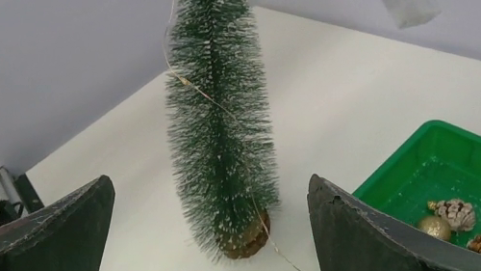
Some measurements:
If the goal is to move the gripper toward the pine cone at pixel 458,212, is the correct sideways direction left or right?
right

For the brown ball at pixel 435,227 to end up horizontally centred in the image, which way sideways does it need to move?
left

